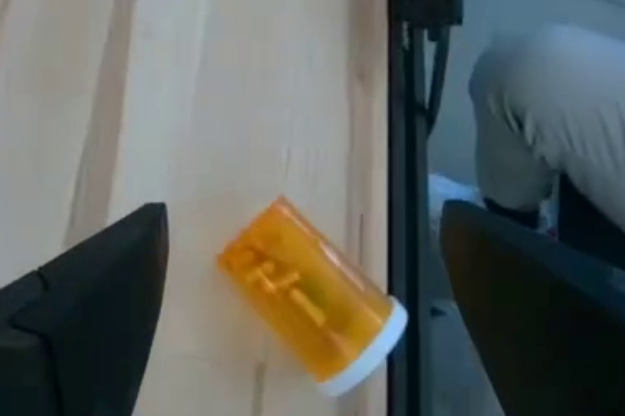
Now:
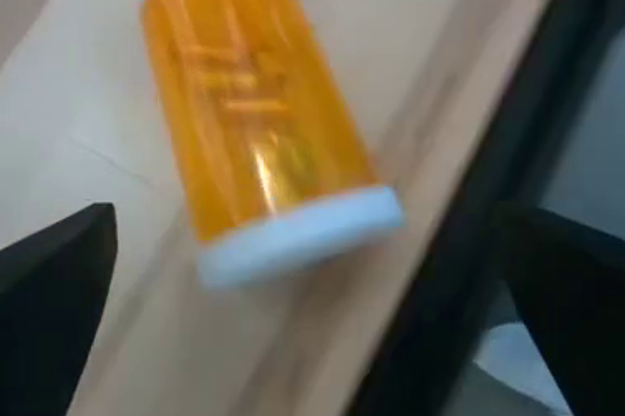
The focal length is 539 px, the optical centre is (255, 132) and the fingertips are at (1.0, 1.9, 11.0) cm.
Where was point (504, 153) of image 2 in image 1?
[403, 248]
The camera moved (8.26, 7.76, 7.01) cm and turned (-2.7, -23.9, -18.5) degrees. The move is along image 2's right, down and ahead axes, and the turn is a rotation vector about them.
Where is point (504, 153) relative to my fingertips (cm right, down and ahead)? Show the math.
In image 1: (403, 248)
Lens distortion: small
With the camera's turn undone = (403, 248) rotated by (2.7, 23.9, 18.5) degrees = (630, 335)
Shift in y = 335 − 153 = 182 px
Pixels from centre = 335 − 132 = 203 px
Depth = (focal length × move down − pixels from centre × move ahead) ÷ shift = (539 × 7.76 − 203 × 7.01) ÷ 182 = (4182.64 − 1423.03) ÷ 182 = 2759.61 ÷ 182 = 15.2 cm
Right of the camera = (x − centre x) × depth ÷ focal length = (504 − 255) × 15.2 ÷ 539 = 7.0 cm
Down from the camera = (y − centre y) × depth ÷ focal length = (153 − 132) × 15.2 ÷ 539 = 0.6 cm
From the fingertips = (right, down, depth) − fingertips = (7.0, 0.6, 15.2) − (1.0, 1.9, 11.0) = (6.0, -1.3, 4.2) cm
Between the fingers? no
